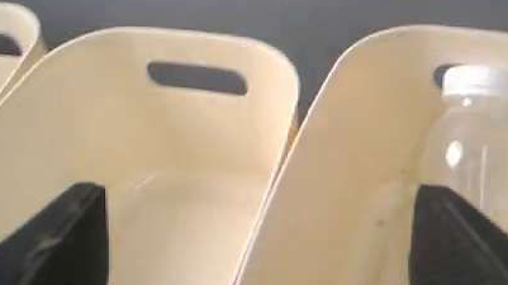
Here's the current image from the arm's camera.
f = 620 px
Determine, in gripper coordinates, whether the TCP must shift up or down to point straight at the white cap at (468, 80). down
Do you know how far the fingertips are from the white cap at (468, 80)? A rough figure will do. roughly 28 cm
